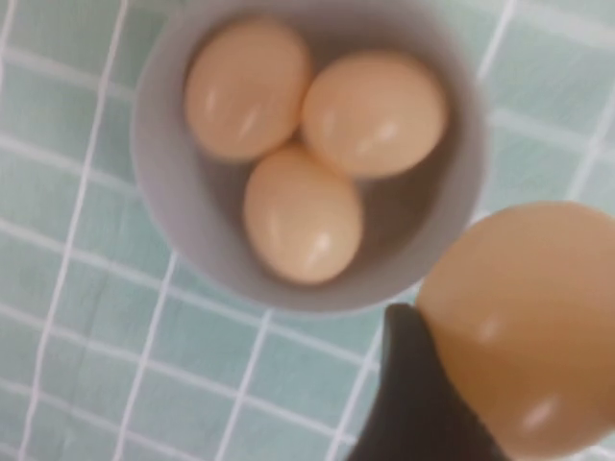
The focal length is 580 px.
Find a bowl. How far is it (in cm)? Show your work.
Pixel: (159, 144)
Opposite edges: (132, 156), (485, 156)
Span in the image = 485 − 132 = 353 px
Actual span ≈ 12.6 cm
Distance = focal length × actual span / span in the image = 580 × 12.6 / 353 = 20.7 cm
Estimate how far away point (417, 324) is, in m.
0.111
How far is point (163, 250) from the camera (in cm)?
26.4
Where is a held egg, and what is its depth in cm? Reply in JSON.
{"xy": [528, 318], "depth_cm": 10.1}
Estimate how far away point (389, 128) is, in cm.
19.6
